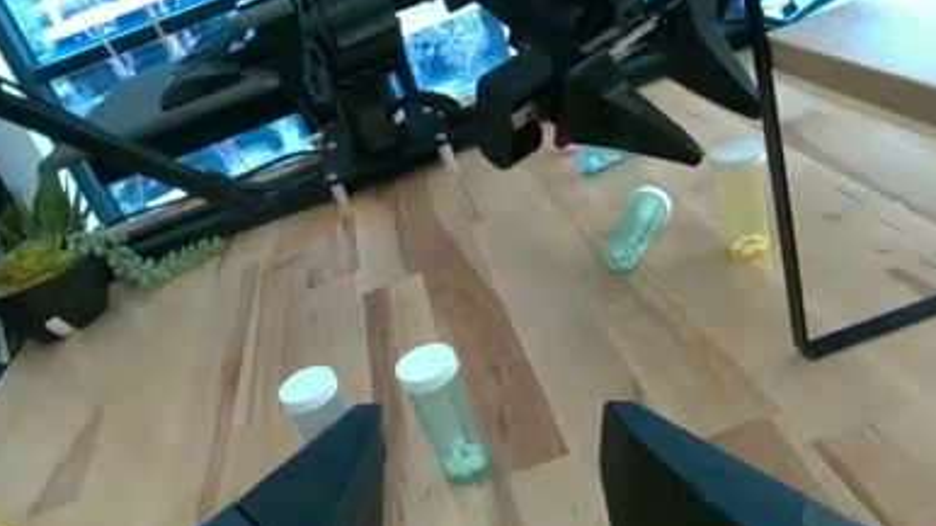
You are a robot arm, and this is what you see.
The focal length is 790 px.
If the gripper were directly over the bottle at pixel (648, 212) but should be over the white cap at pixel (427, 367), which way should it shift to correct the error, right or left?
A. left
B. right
A
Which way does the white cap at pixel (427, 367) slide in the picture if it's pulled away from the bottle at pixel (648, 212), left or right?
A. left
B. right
A
